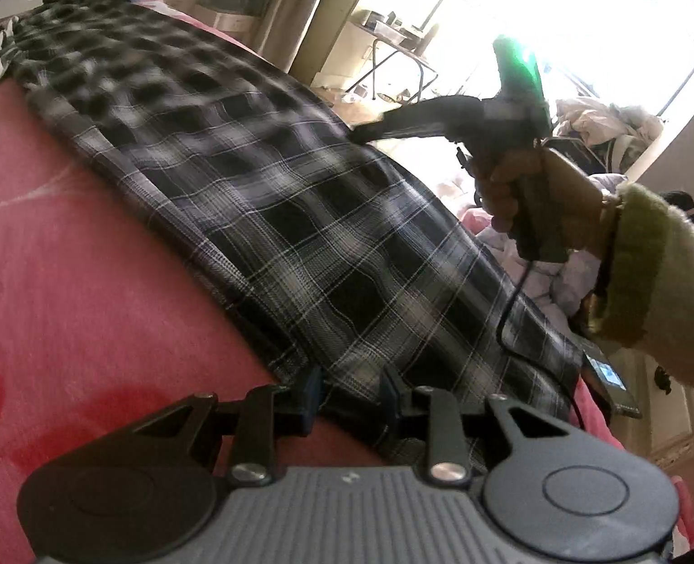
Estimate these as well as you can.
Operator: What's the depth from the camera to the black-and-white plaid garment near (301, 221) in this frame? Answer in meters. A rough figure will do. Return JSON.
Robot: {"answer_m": 0.19}
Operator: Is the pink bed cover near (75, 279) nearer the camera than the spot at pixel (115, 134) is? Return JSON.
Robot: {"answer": true}
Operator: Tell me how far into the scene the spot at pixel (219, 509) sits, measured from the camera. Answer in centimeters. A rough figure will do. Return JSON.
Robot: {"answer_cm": 5}
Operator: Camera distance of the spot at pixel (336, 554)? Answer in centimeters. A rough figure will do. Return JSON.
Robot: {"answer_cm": 4}
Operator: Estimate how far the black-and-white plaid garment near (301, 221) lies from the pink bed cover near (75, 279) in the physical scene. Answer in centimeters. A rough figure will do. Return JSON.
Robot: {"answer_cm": 13}
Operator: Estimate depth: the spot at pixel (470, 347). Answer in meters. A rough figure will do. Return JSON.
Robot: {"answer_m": 0.20}
